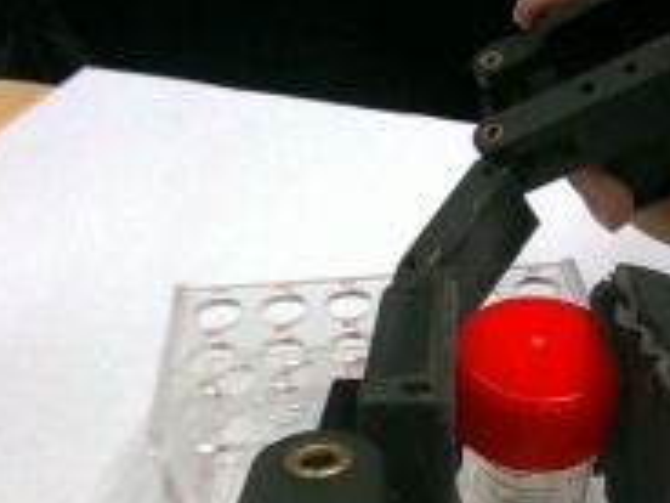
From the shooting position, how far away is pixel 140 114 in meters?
0.58

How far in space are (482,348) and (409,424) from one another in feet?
0.06

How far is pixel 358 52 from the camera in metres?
1.17

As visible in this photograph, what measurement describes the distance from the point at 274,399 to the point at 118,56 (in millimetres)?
1265

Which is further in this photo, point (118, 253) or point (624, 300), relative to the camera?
point (118, 253)

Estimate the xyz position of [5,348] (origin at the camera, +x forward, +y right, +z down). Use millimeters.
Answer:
(402, -154, 47)

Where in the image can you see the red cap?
(537,384)

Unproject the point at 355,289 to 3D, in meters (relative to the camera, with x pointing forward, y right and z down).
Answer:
(0.308, 0.009, 0.015)

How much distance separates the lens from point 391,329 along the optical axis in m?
0.09

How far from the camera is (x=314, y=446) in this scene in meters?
0.07

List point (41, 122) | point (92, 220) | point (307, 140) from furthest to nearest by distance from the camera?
point (41, 122) → point (307, 140) → point (92, 220)

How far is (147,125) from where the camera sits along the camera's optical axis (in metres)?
0.57

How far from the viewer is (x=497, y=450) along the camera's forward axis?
0.275ft

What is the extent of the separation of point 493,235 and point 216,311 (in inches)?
5.69

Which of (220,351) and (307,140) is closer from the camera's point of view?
(220,351)

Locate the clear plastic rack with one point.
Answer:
(274, 359)

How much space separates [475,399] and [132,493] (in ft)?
0.89

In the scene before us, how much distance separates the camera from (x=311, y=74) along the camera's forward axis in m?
1.24

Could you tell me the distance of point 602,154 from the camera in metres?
0.18
